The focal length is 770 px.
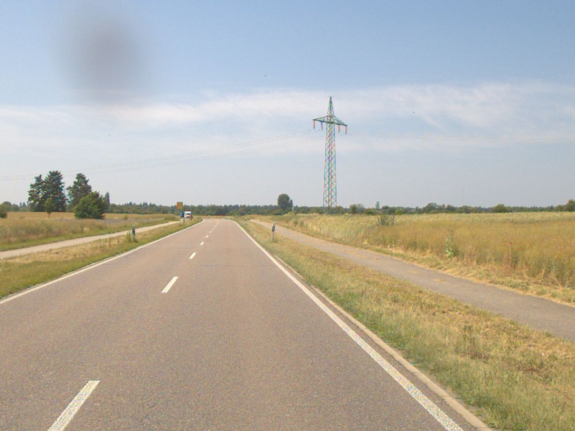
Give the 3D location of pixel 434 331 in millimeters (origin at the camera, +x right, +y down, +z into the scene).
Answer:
(1824, 1368, 9651)

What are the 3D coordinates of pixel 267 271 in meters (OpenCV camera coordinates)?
(-0.54, 1.43, 20.43)

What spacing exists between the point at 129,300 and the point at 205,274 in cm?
576

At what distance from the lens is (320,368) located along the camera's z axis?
25.2ft

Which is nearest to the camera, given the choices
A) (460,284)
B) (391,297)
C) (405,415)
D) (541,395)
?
(405,415)

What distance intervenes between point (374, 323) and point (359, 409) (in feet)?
15.9

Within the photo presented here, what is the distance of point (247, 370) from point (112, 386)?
1443 millimetres

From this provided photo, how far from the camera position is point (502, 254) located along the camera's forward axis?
26.0m

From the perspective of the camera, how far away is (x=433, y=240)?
34.2m

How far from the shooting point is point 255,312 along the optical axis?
11.9 metres

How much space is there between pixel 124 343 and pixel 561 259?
15887mm

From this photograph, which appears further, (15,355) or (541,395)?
(15,355)

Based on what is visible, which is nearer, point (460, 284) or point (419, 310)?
point (419, 310)

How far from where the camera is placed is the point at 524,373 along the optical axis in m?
7.19

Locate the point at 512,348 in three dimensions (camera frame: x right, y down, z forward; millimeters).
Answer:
(2610, 1474, 9084)

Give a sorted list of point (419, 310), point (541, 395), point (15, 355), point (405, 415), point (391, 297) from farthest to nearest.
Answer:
1. point (391, 297)
2. point (419, 310)
3. point (15, 355)
4. point (541, 395)
5. point (405, 415)

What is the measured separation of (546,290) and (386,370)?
1227 cm

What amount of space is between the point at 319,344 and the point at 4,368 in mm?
3559

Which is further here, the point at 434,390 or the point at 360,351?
the point at 360,351

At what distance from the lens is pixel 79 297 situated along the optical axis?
45.2 feet

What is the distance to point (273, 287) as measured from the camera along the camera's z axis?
1627 centimetres

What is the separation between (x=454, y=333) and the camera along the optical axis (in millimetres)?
9649

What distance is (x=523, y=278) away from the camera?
819 inches
